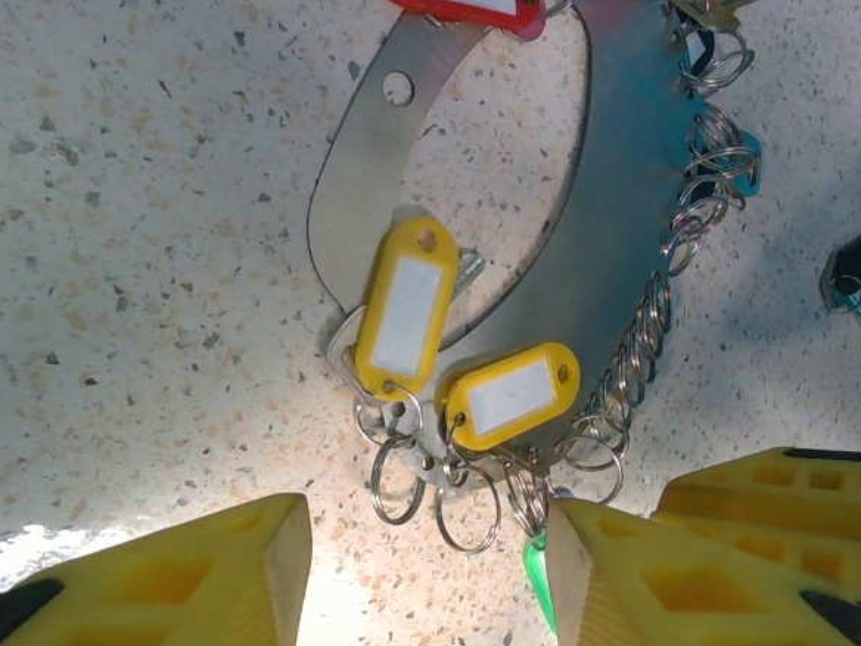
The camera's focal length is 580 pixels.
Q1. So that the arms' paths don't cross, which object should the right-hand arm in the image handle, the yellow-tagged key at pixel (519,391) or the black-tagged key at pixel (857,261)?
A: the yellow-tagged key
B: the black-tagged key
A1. B

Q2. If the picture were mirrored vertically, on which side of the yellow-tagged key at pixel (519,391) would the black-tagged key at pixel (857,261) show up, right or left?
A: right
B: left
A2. A

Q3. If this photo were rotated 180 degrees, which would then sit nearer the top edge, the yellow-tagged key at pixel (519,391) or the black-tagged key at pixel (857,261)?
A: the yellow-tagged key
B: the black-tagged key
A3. A

